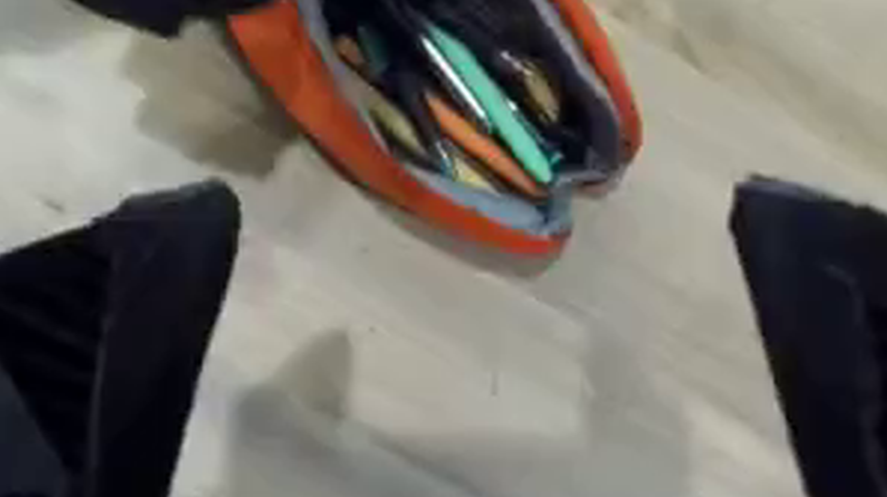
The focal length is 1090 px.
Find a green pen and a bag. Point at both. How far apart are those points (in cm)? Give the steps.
Green pen: pixel (495, 102), depth ≈ 46.0 cm
Bag: pixel (421, 43), depth ≈ 46.3 cm
Difference across the image ≈ 4.1 cm
Depth difference = 46.3 − 46.0 = 0.3 cm
Distance = √(difference across the image² + depth difference²) = √(4.1² + 0.3²) = 4.1 cm
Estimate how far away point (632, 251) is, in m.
0.499
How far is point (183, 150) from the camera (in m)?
0.474
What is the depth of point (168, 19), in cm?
29.6
